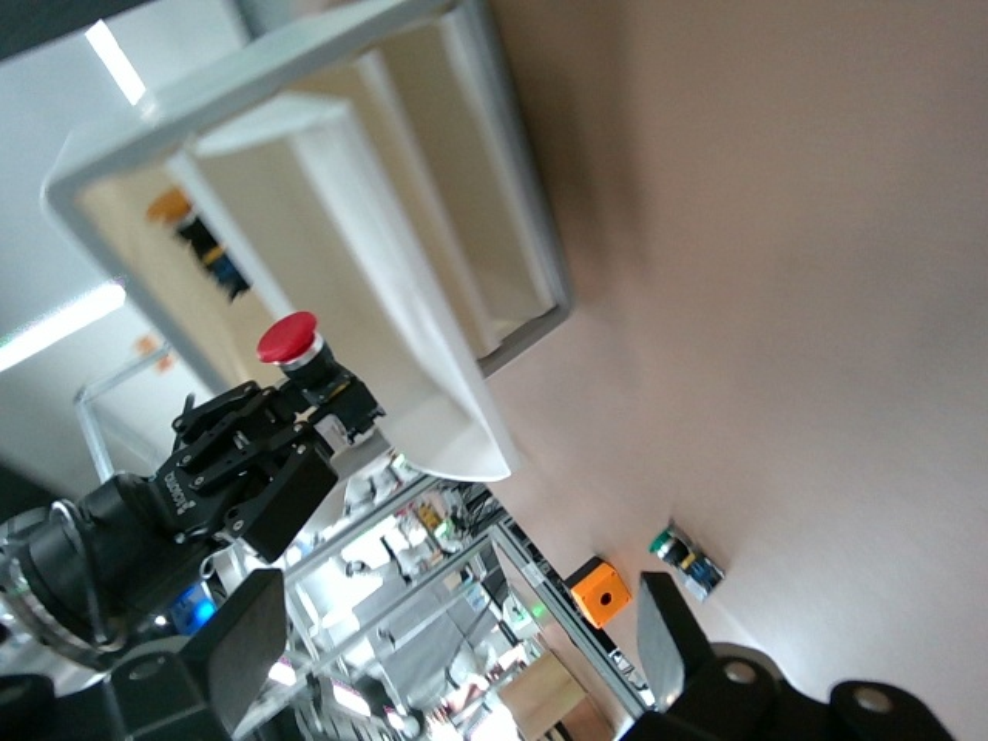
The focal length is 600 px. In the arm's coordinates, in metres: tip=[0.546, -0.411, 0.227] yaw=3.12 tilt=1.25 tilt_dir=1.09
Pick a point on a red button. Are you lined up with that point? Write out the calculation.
Red button: at (289, 338)
Going straight down, the gripper lands at: (955, 211)
Error right in the image ≈ -0.209 m
Error up in the image ≈ -0.146 m
Image right, in the arm's axes = (cos(yaw), sin(yaw)) = (cos(3.12), sin(3.12)) = (-1.000, 0.022)
Image up, in the arm's axes = (-sin(yaw), cos(yaw)) = (-0.022, -1.000)
Move = error right · image right + error up · image up = -0.209 · (-1.000, 0.022) + (-0.146) · (-0.022, -1.000) = (0.212, 0.141) m
Target = tip + move = (0.546, -0.411) + (0.212, 0.141) = (0.758, -0.270) m
Distance to move = √(0.212² + 0.141²) = 0.255 m
Lined up (within 0.02 m)? 0.255 ≥ 0.02, so no
